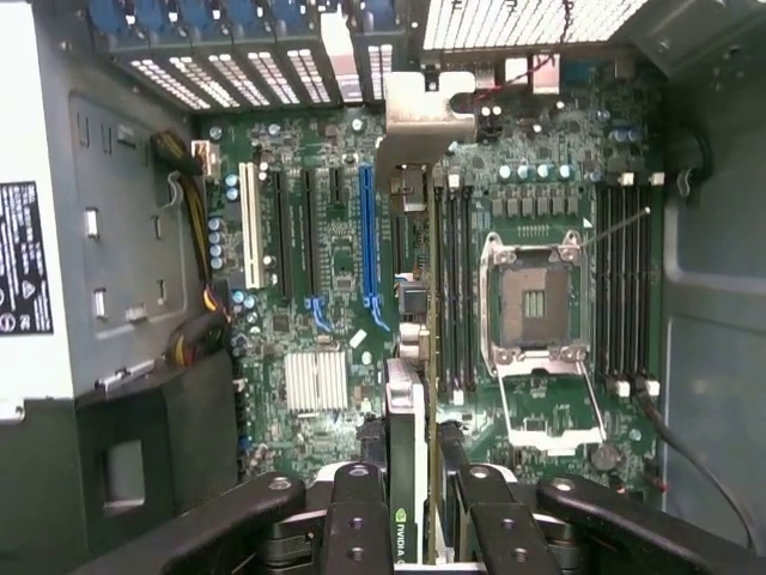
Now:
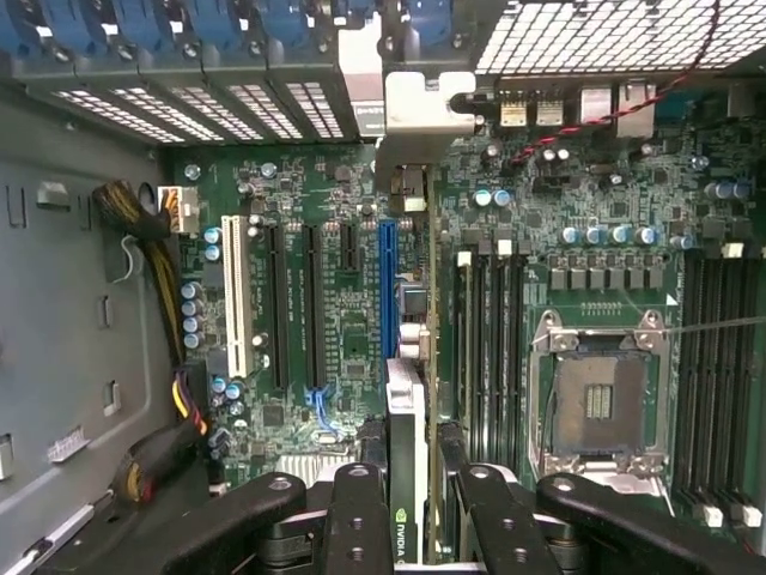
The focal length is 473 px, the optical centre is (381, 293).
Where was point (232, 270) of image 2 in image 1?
[248, 206]
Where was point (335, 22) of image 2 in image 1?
[319, 9]
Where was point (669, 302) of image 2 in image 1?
[586, 224]
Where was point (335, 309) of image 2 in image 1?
[327, 236]
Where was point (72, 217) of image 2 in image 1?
[137, 154]
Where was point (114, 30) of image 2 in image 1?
[175, 18]
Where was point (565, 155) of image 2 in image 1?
[498, 111]
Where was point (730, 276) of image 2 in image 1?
[631, 202]
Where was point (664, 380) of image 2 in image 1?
[585, 286]
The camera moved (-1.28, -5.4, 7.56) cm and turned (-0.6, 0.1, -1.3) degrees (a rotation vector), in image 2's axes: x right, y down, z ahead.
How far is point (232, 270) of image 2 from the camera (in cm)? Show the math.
In image 1: (248, 206)
Lens distortion: small
Without the rotation = (248, 206) rotated by (0.6, -0.1, 1.3) degrees = (249, 198)
Shift in y = 198 − 270 = -72 px
Pixels from centre = 198 − 293 = -95 px
Depth = (focal length × move down − pixels from centre × move ahead) ÷ shift = (473 × (-5.4) − (-95) × 7.56) ÷ (-72) = (-2554.2 − (-718.2)) ÷ (-72) = -1836 ÷ (-72) = 25.5 cm
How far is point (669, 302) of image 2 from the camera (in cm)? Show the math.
In image 1: (586, 224)
Lens distortion: small
Without the rotation = (586, 224) rotated by (0.6, -0.1, 1.3) degrees = (587, 224)
Shift in x = 587 − 669 = -82 px
Pixels from centre = 587 − 381 = 206 px
Depth = (focal length × move right − pixels from centre × move ahead) ÷ shift = (473 × (-1.28) − 206 × 7.56) ÷ (-82) = (-605.44 − 1557.36) ÷ (-82) = -2162.8 ÷ (-82) = 26.4 cm
